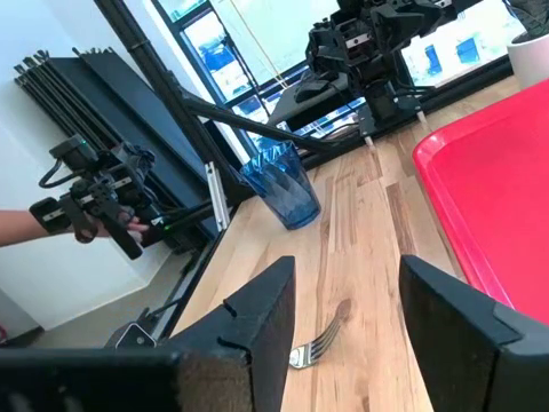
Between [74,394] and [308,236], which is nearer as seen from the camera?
[74,394]

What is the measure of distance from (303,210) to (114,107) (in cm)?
276.6

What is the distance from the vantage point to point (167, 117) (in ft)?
10.949

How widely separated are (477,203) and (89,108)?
286.7 centimetres

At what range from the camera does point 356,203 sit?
0.532 meters

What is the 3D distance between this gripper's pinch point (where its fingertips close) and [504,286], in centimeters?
23.1

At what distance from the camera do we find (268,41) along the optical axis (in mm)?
2992

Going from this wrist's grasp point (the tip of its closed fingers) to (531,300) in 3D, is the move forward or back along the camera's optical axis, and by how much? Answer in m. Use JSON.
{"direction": "forward", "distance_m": 0.140}

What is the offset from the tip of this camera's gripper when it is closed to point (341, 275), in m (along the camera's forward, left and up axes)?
(0.297, -0.052, -0.058)

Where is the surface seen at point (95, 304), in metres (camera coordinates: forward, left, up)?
(3.126, 1.421, -0.793)

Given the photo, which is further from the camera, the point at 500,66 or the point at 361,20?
the point at 500,66

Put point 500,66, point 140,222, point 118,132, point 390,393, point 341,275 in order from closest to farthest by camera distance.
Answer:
point 390,393, point 341,275, point 500,66, point 140,222, point 118,132

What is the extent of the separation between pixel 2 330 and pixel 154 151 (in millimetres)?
1899

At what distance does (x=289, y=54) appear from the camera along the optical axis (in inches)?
117.79

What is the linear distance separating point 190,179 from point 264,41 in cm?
128.1

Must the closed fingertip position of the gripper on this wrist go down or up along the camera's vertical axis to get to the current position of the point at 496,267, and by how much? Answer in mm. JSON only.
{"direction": "down", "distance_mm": 32}

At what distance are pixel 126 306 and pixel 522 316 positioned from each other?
314.9 centimetres

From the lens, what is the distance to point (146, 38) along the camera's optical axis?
2.357ft

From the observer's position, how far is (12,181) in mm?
2656

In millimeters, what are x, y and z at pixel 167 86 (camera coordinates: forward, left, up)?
(732, 201, 228)

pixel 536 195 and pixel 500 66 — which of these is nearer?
pixel 536 195

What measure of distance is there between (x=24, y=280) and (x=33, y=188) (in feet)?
2.848

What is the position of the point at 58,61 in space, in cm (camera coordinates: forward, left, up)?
(268.3, 145.5, 98.5)

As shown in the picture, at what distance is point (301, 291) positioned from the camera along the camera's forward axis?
42.3 centimetres

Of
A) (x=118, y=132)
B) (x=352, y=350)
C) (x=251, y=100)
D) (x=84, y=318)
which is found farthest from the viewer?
(x=251, y=100)

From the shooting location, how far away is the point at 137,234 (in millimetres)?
880

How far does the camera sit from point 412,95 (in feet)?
2.331
